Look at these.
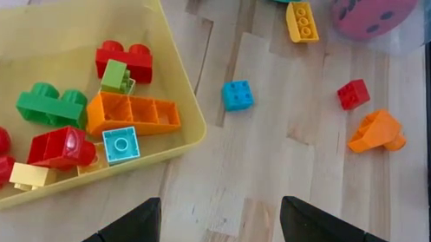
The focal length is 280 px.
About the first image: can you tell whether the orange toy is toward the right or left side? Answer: right
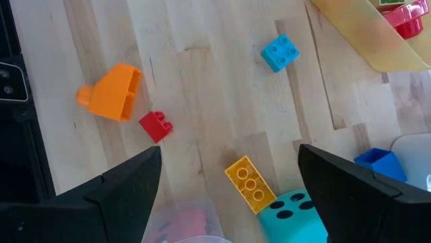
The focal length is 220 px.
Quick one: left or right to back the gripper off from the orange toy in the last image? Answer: right
